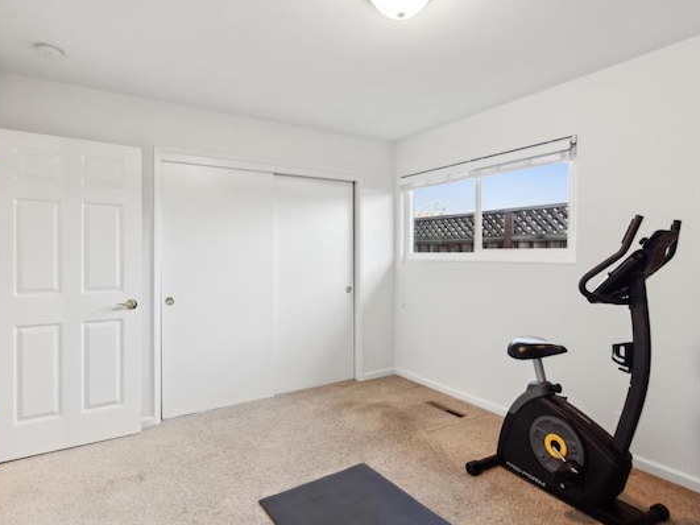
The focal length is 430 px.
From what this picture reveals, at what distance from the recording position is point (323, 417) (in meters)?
3.28

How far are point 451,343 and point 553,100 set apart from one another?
2.05m

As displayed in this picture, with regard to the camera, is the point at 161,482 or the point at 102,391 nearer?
the point at 161,482

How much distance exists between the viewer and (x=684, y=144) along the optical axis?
235 cm

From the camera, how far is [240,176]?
11.7 feet

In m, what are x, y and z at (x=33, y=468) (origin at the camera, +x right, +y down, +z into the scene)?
(-1.86, 1.21, 2.48)

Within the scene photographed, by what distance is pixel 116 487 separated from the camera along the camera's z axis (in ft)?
7.51

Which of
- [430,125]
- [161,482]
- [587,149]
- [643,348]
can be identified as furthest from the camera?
[430,125]

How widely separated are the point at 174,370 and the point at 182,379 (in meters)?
0.10

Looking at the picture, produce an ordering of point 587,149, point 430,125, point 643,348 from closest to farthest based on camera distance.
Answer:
point 643,348, point 587,149, point 430,125

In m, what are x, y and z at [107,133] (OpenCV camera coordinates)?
(-1.70, -0.90, 3.01)

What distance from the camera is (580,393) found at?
111 inches

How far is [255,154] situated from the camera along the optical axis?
3612mm

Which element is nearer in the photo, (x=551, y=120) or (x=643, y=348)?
(x=643, y=348)

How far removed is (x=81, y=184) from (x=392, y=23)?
2.16 meters

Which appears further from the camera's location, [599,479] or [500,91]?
[500,91]

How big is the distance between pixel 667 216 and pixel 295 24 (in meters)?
2.26

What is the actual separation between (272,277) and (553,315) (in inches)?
87.8

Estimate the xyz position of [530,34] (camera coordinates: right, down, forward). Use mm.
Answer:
(946, -1191, 2283)

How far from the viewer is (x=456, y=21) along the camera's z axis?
2154 millimetres

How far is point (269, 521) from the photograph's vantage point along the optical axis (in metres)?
2.01

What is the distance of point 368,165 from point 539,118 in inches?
65.2

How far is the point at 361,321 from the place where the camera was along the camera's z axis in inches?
167
